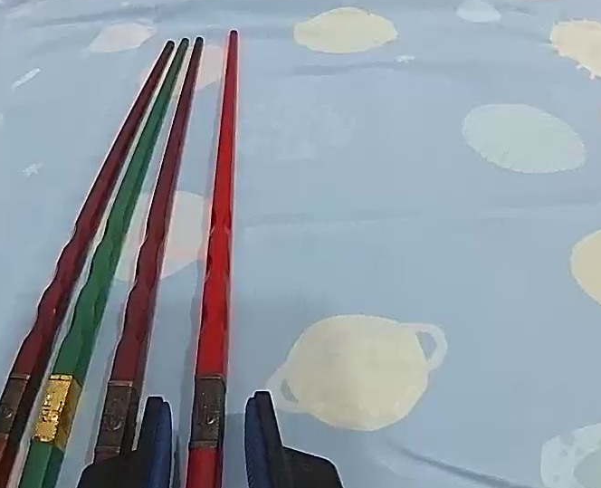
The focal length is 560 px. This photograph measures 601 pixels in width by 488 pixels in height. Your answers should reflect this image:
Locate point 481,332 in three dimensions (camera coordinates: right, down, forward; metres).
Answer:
(0.048, 0.022, 0.141)

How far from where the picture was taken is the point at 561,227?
167 millimetres

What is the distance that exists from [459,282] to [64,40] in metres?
0.273

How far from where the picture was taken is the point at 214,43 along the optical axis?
0.889ft

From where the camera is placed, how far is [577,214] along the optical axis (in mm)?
170

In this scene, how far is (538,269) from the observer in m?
0.155

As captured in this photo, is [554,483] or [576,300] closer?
[554,483]

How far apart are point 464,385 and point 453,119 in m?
0.116

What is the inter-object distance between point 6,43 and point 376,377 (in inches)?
12.74

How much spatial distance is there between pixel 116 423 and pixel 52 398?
0.065 feet

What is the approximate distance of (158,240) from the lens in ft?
0.560

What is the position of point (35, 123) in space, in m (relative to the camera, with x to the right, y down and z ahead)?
(-0.120, -0.057, 0.234)

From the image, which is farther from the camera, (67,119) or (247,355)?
(67,119)

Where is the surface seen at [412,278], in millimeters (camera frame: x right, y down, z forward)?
(32, 9, 156)

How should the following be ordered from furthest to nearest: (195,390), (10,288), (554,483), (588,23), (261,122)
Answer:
(588,23)
(261,122)
(10,288)
(195,390)
(554,483)

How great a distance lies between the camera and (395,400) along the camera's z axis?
129 millimetres

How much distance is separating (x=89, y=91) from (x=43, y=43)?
0.094 m

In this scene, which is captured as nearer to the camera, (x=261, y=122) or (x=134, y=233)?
(x=134, y=233)

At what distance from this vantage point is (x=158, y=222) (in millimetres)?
176

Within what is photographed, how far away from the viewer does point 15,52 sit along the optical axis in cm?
30.3

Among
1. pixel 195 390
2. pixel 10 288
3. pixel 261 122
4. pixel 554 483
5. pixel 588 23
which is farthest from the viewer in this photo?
pixel 588 23

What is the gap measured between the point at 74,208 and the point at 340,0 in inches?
7.87

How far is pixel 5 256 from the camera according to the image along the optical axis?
0.172 meters
